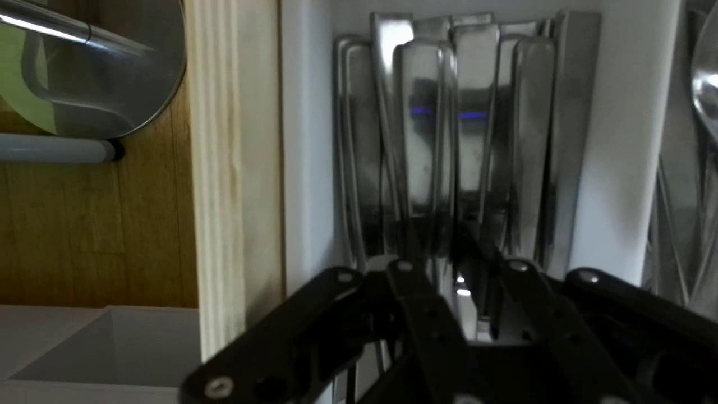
[request] Point [368, 141] and point [300, 324]: which of them is farther from the lens?
[reply] point [368, 141]
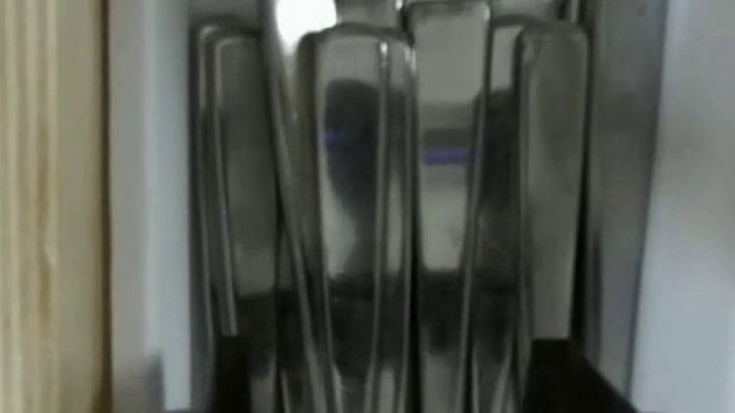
[request] Point [130, 31] and point [667, 152]: which of them is farther from the lens?
[reply] point [667, 152]
